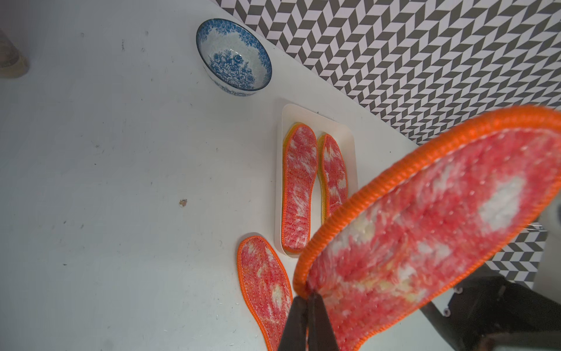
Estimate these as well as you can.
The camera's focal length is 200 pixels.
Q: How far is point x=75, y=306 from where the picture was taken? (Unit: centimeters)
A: Relative to the camera, point x=75, y=306 sits at a depth of 22.1cm.
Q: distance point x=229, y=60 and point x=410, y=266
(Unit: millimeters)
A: The vector from point x=229, y=60 to point x=410, y=266 has a length of 420mm.
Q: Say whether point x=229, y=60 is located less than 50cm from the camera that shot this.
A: Yep.
